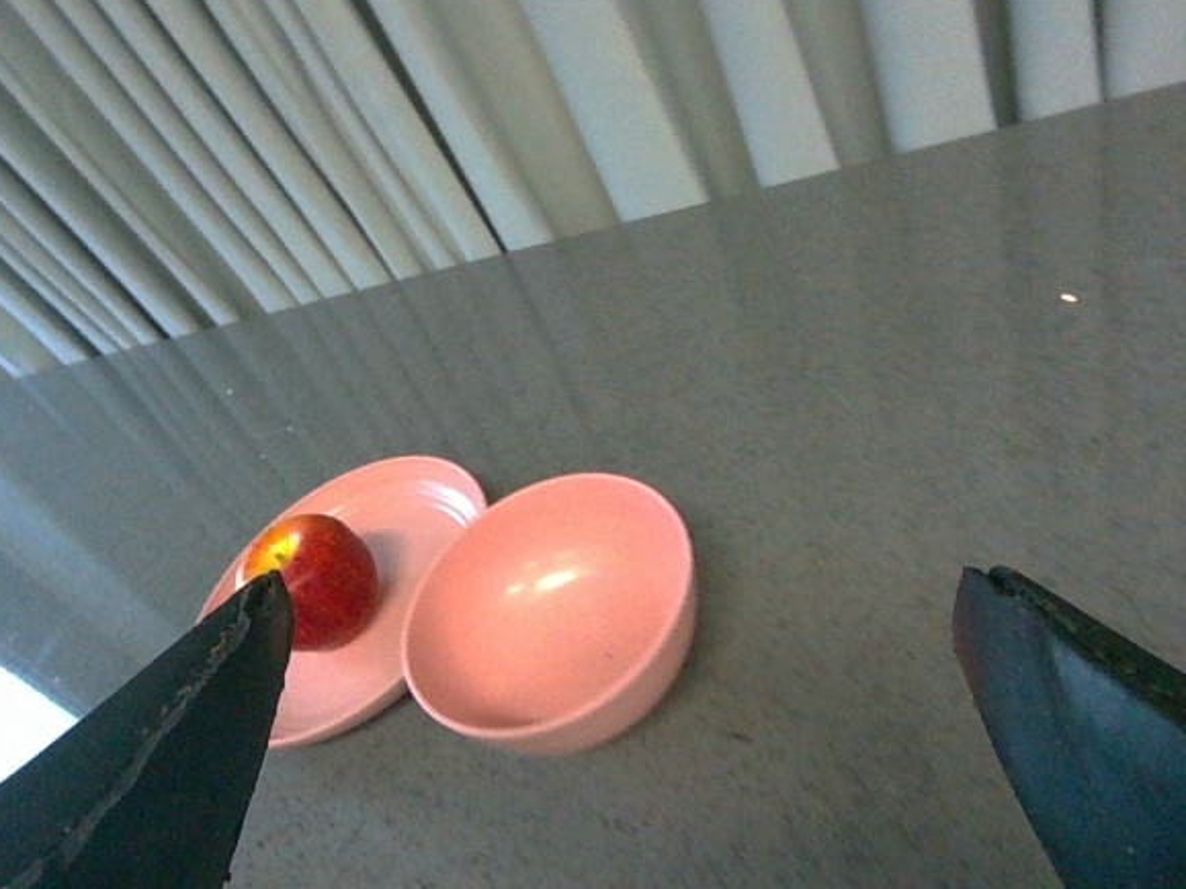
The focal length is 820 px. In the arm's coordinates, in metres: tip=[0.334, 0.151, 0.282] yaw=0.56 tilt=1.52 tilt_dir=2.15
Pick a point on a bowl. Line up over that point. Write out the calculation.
Bowl: at (554, 615)
Where the gripper would land: below the picture
Gap right in the picture ≈ -0.096 m
Gap up in the picture ≈ 0.206 m
Picture right, in the arm's axes = (cos(yaw), sin(yaw)) = (cos(0.56), sin(0.56)) = (0.847, 0.531)
Picture up, in the arm's axes = (-sin(yaw), cos(yaw)) = (-0.531, 0.847)
Move = gap right · picture right + gap up · picture up = -0.096 · (0.847, 0.531) + 0.206 · (-0.531, 0.847) = (-0.191, 0.124) m
Target = tip + move = (0.334, 0.151) + (-0.191, 0.124) = (0.143, 0.275) m
Length of the move = √((-0.191)² + 0.124²) = 0.228 m
Lined up before moving (within 0.02 m)? 0.228 ≥ 0.02, so no
